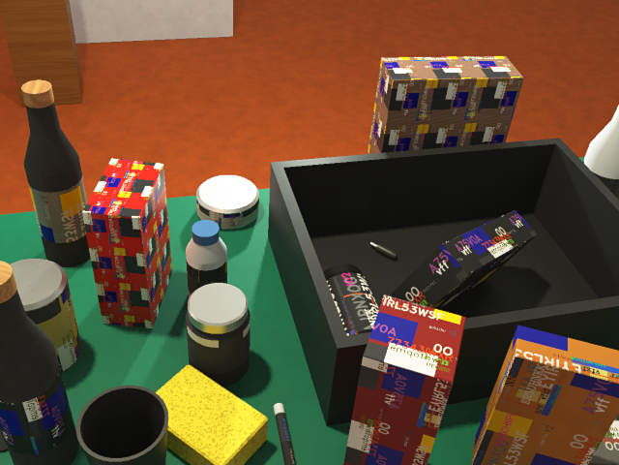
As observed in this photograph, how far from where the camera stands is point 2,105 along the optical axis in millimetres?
2636

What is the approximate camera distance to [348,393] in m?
0.671

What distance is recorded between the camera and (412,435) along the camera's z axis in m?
0.544

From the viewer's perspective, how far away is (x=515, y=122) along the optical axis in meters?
2.799

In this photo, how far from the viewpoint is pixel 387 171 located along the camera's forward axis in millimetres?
879

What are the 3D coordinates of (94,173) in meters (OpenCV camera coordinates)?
(-0.732, -0.199, 2.338)

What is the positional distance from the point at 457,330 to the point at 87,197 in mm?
1910

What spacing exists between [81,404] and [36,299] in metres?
0.122

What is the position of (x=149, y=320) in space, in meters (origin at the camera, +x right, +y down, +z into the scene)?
(-0.180, 0.098, 0.772)

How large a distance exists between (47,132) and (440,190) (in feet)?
1.625

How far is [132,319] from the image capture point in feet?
2.536

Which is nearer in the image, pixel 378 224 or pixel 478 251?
pixel 478 251

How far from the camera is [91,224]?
0.688m

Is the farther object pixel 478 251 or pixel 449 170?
pixel 449 170

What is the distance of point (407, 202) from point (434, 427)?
1.436 feet

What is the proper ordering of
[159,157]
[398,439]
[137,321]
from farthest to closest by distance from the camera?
[159,157]
[137,321]
[398,439]

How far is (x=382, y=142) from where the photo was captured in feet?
2.941
